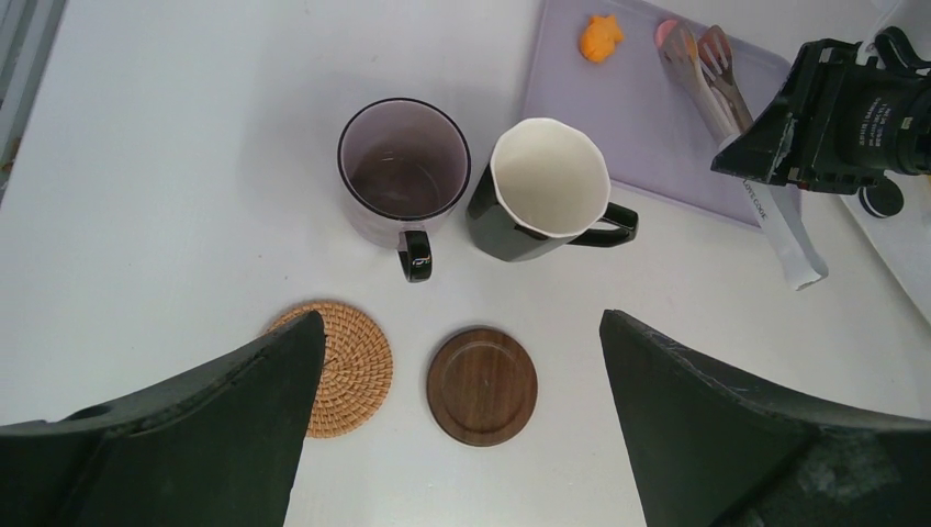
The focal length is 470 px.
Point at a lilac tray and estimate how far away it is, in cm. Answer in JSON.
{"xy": [615, 98], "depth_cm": 46.9}
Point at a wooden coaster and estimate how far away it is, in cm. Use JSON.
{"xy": [483, 373], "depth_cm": 37.3}
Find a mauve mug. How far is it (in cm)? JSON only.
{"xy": [402, 158], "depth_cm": 38.8}
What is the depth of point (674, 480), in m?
0.099
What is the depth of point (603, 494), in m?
0.377
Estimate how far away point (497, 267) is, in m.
0.402
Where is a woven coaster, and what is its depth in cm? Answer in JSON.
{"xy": [354, 387], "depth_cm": 34.9}
